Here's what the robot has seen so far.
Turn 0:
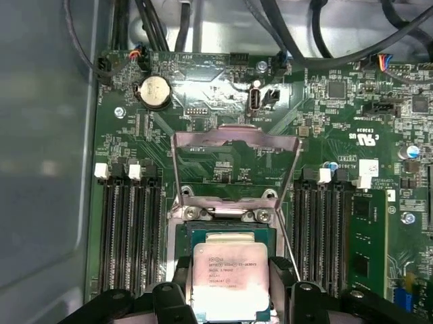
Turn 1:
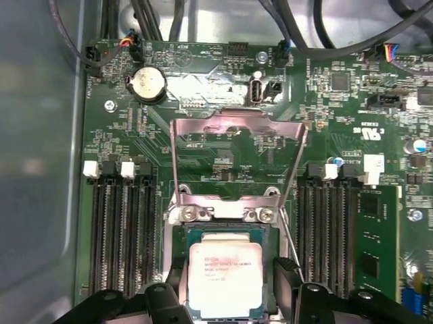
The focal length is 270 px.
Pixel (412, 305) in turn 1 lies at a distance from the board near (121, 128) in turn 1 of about 20.6 centimeters.
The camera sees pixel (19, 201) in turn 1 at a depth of 11.4 centimeters.
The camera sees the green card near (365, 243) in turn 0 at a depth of 15.5 centimeters.
